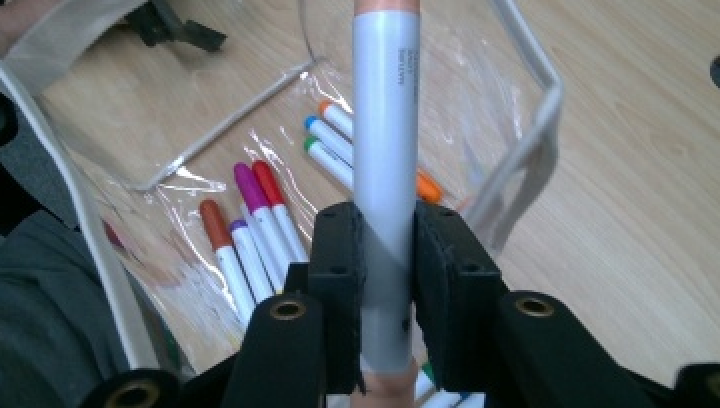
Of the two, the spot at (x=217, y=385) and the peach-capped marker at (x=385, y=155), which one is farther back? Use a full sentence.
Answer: For the spot at (x=217, y=385) versus the peach-capped marker at (x=385, y=155), the deeper object is the peach-capped marker at (x=385, y=155).
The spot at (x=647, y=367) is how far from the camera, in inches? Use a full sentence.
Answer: The camera sees the spot at (x=647, y=367) at a depth of 12 inches.
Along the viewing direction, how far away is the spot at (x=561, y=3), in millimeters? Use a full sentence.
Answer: From the viewpoint of this photo, the spot at (x=561, y=3) is 421 millimeters away.
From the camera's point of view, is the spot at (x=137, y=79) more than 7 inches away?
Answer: yes
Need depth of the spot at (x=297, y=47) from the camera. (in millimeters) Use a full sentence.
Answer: From the lens, the spot at (x=297, y=47) is about 421 millimeters away.
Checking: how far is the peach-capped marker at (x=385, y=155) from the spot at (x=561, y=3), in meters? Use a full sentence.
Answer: In the real scene, the peach-capped marker at (x=385, y=155) and the spot at (x=561, y=3) are separated by 0.41 meters, point to point.
